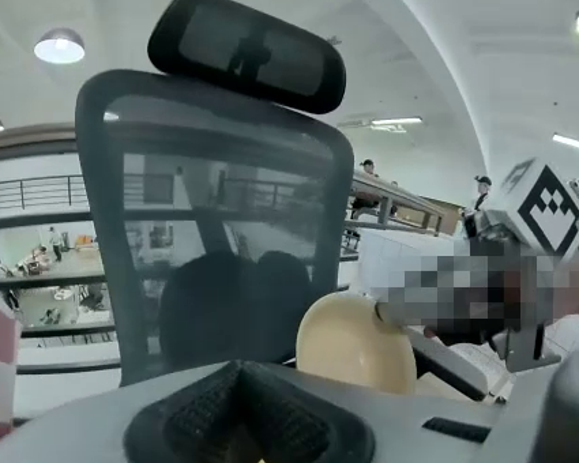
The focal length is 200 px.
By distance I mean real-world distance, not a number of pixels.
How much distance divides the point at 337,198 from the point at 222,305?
0.323 metres

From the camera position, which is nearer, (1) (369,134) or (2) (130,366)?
(2) (130,366)

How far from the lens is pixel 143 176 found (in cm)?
22.9

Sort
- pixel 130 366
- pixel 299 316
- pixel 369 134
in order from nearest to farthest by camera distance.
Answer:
1. pixel 130 366
2. pixel 299 316
3. pixel 369 134

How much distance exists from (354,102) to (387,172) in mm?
2144

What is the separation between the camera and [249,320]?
34.5 centimetres

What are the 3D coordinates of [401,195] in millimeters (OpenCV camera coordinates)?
(686, -229, 1261)

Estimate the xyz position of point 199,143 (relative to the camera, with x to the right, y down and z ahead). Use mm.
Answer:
(-127, -135, 281)

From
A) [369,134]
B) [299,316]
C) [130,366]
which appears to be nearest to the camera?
[130,366]

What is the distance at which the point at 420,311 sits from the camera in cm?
15.0

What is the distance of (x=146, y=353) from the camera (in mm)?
220

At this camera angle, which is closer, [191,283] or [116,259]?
[116,259]

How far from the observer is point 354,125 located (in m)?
5.754

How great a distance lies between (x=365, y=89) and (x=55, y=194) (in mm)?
8221

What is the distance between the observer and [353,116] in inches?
228.95

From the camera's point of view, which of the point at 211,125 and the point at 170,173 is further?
the point at 211,125

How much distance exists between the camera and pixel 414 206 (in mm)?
1497

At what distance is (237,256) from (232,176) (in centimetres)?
12.9

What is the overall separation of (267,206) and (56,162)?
684.5 cm

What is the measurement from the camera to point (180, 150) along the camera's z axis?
0.861 ft

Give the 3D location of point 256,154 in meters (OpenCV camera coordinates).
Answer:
(-0.052, -0.132, 0.346)

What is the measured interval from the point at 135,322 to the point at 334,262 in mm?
400

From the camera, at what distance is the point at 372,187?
3.423 feet
